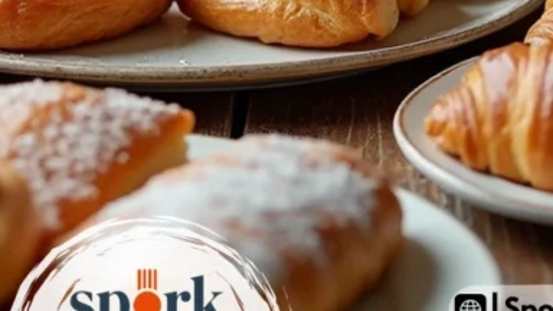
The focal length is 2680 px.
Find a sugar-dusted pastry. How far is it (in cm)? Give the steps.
Location: (287, 221)
Endpoints: (151, 179), (396, 252)
Size in the image = sqrt((396 - 151)**2 + (252 - 179)**2) = 256 px
Real size ~ 7.8 cm
Depth = focal length * real size / size in the image = 2680 * 7.8 / 256 = 81.7 cm
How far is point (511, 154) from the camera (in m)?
0.884
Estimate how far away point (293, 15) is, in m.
1.009
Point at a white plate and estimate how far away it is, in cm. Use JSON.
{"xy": [195, 43], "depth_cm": 102.9}
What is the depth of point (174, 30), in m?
1.044
